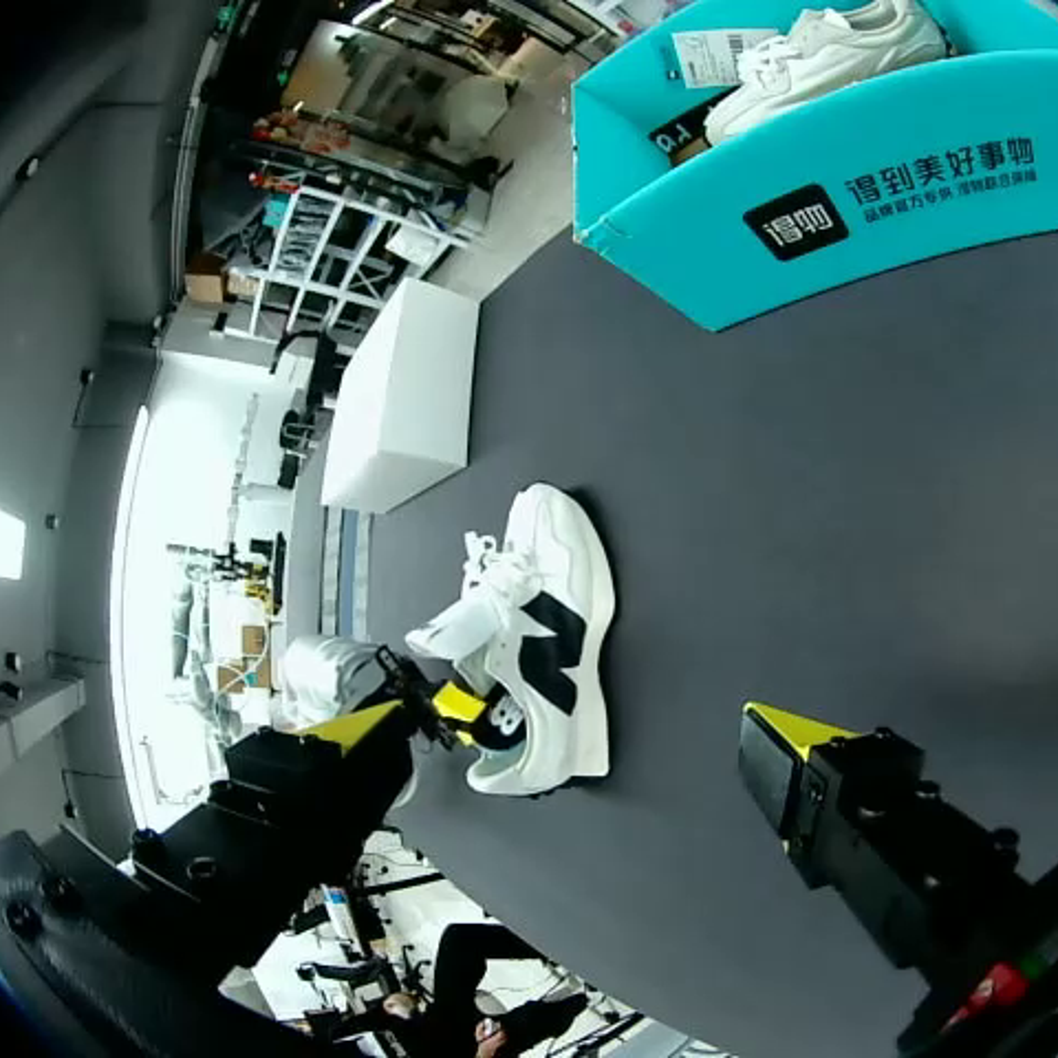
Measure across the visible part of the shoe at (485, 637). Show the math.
Actual span: about 16.6 cm
Edge pixels: (408, 636), (602, 641)
Span in pixels = sqrt((602 - 408)^2 + (641 - 636)^2) = 194 px
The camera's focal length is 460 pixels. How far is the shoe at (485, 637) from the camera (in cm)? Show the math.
Depth = focal length * actual span / span in pixels = 460 * 16.6 / 194 = 39.4 cm
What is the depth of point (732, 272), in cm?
27.5
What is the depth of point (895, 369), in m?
0.239
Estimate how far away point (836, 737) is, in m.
0.078
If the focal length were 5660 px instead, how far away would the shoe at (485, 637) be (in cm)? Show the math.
Depth = focal length * actual span / span in pixels = 5660 * 16.6 / 194 = 484.3 cm
